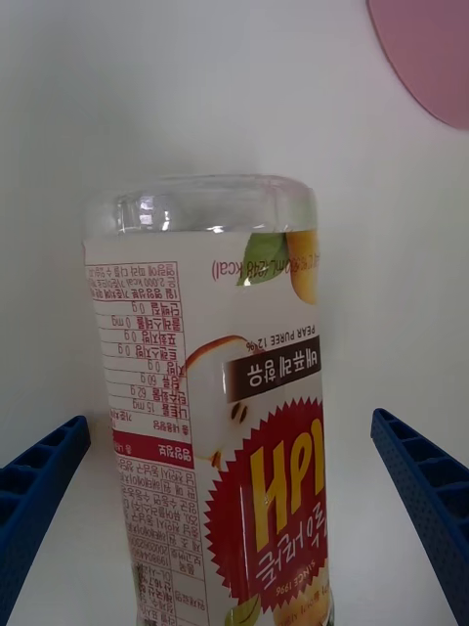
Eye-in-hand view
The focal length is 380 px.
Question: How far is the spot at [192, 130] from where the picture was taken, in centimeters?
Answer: 14.7

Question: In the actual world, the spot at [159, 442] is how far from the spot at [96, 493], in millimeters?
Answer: 66

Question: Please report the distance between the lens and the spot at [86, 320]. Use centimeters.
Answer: 13.6

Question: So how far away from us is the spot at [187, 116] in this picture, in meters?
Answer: 0.146

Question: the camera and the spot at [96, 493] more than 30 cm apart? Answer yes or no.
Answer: No.

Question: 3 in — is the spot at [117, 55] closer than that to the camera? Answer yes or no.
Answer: No.

